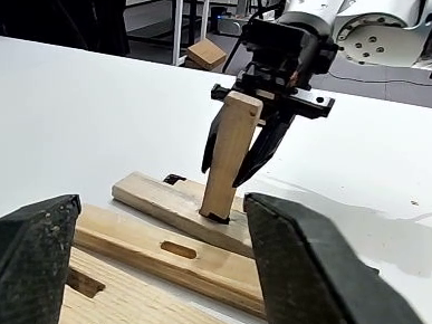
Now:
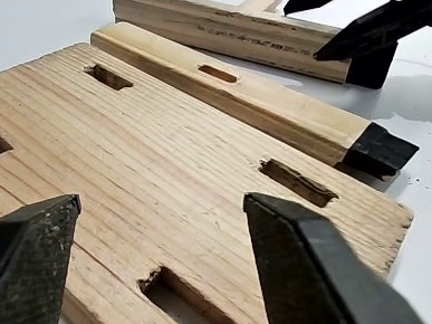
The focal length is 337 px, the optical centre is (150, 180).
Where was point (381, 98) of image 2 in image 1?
hidden
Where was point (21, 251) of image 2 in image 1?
on the gripper
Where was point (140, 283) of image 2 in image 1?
out of view
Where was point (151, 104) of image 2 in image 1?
[124, 309]
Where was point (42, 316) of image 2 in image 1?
on the gripper
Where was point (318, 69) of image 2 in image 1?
hidden
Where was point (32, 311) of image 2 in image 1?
on the gripper
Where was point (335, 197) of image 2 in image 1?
out of view
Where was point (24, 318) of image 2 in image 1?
on the gripper
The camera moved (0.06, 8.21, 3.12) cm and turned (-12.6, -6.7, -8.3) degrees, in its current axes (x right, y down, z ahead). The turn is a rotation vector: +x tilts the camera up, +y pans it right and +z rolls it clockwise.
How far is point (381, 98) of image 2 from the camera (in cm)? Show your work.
In image 1: hidden, so can't triangulate
Depth ≈ 26.8 cm
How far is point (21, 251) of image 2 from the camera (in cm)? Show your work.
In image 1: it moves with the camera, so can't triangulate
Depth ≈ 6.6 cm
